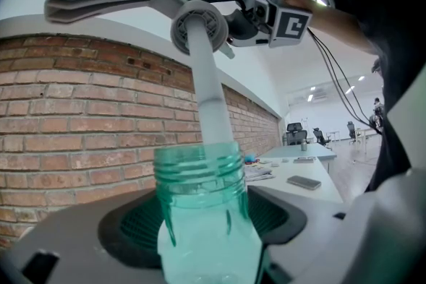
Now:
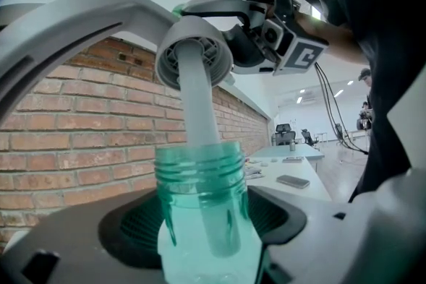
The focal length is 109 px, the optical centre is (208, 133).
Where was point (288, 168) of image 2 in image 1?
[300, 169]
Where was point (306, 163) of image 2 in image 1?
[318, 163]
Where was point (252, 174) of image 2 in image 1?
[262, 175]
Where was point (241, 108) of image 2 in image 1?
[251, 107]
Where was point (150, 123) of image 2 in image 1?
[159, 125]
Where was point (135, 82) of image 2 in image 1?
[144, 85]
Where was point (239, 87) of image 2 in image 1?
[248, 86]
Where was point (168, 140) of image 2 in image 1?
[177, 141]
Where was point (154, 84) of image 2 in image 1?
[163, 86]
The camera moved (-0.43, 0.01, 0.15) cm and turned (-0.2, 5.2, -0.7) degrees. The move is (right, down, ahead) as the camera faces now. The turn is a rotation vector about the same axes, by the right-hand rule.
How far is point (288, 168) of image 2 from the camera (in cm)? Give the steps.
Same point in image 1: (300, 169)
Lens distortion: too large to triangulate
Depth ≈ 58.3 cm
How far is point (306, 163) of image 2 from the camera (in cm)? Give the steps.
Same point in image 1: (318, 163)
Lens distortion: too large to triangulate
Depth ≈ 58.3 cm
